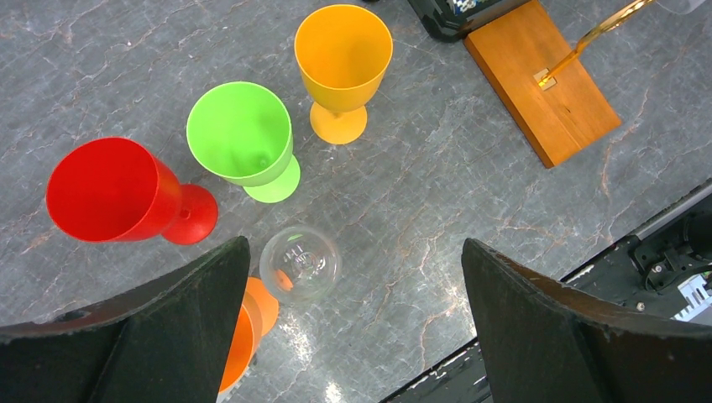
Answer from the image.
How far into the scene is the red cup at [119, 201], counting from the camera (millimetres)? about 347 mm
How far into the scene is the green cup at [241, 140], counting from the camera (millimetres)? about 378 mm
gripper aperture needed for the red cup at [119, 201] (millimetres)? about 80 mm
